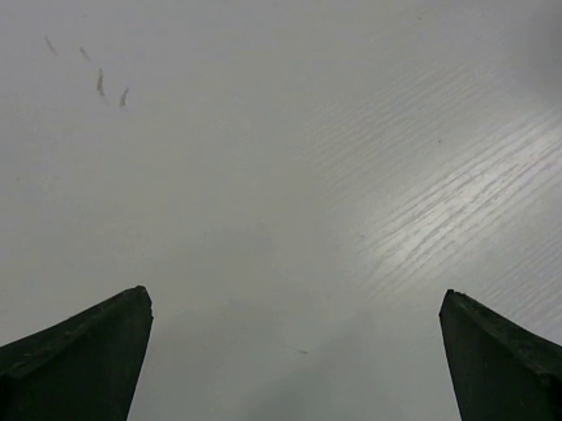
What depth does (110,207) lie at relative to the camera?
300 millimetres

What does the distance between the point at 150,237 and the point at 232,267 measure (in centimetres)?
5.0

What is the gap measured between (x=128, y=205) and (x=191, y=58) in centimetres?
9.4

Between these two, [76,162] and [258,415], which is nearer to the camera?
[258,415]

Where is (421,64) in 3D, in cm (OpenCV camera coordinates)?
(8.2, -8.4, 29.4)

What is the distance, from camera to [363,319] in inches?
10.84

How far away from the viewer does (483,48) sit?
29.2cm

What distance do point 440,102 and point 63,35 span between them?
22.7 cm

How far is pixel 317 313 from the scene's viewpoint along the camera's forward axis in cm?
27.8

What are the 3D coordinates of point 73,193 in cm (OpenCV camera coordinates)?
(-11.9, -0.9, 30.3)

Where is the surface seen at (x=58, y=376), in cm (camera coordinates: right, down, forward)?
(-4.3, 3.2, 10.0)

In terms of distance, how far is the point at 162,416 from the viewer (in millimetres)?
279

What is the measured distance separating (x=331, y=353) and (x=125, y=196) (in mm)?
147

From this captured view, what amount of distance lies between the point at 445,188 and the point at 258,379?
0.15 metres

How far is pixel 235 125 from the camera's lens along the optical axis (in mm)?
300

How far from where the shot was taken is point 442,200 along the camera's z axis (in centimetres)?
28.1

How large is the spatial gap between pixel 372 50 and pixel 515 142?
9.8 cm

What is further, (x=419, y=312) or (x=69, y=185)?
(x=69, y=185)

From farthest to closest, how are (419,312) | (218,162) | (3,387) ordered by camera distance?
(218,162), (419,312), (3,387)

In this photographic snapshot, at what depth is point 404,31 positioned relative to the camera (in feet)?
0.98

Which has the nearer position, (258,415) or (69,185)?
(258,415)

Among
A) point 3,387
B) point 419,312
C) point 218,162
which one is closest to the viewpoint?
point 3,387

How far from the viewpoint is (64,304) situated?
294 millimetres
